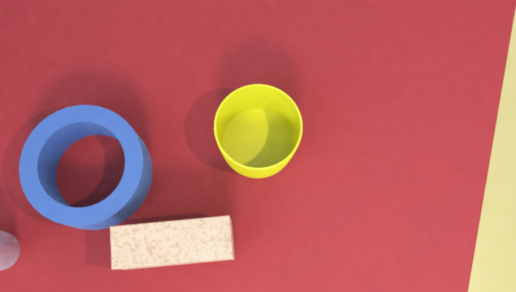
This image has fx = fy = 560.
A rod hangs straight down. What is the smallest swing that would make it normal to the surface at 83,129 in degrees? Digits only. 90
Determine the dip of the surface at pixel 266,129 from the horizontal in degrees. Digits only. 0
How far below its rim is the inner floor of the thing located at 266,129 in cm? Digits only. 6.0
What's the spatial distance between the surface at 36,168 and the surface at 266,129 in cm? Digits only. 21.2
